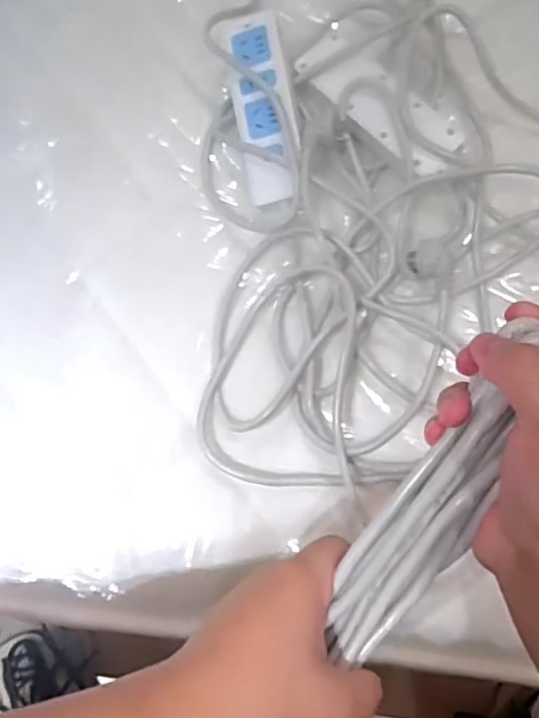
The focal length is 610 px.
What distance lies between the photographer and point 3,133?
1.876ft

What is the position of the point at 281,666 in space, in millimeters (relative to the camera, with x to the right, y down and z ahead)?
(5, 141, 280)

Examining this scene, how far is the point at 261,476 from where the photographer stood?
0.51 metres

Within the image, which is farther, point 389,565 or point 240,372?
point 240,372

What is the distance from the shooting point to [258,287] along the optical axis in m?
0.54

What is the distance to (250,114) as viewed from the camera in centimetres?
54.8

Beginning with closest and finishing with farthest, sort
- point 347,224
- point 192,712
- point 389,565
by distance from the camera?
point 192,712 < point 389,565 < point 347,224

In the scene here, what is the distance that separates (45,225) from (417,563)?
442 millimetres

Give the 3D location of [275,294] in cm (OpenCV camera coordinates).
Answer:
(0.5, -5.7, 53.8)

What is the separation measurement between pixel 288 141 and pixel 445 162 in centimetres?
13.7

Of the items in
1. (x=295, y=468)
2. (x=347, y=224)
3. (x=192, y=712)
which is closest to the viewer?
(x=192, y=712)

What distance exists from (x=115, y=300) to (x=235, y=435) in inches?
6.41

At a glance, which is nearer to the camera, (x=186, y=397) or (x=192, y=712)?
(x=192, y=712)

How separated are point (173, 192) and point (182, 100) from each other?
9.8 centimetres

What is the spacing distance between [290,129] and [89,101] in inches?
8.06

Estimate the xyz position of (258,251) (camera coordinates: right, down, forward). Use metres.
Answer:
(-0.010, -0.096, 0.548)

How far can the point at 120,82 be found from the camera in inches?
23.45

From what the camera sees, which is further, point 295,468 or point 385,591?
point 295,468

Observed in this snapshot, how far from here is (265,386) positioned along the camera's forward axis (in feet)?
1.73

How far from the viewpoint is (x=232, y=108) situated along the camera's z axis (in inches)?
22.05

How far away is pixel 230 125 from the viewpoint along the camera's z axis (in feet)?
1.85

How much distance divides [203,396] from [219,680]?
27.3cm

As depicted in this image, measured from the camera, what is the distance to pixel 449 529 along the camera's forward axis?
294 mm
